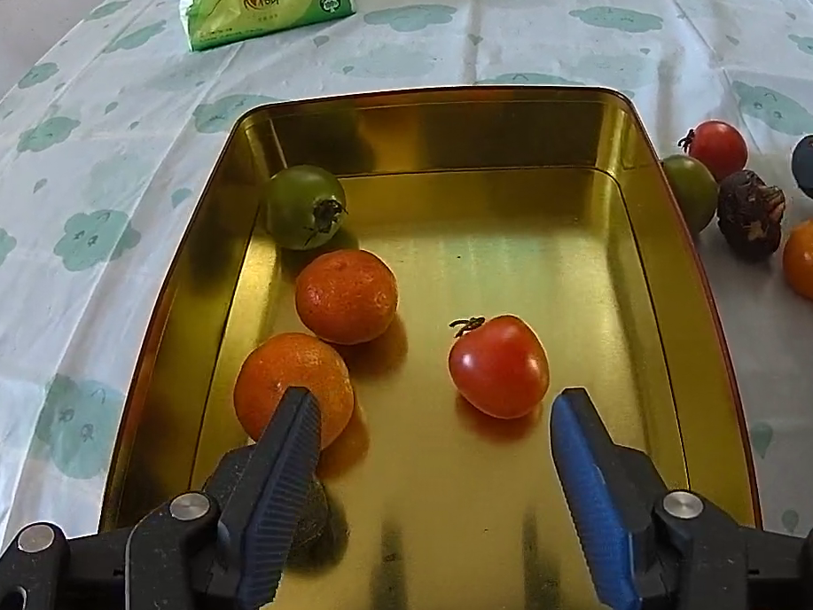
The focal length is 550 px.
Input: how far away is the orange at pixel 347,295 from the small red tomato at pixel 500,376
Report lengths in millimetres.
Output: 60
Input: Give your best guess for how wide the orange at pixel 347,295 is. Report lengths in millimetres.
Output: 37
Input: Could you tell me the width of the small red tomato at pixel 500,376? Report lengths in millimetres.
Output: 32
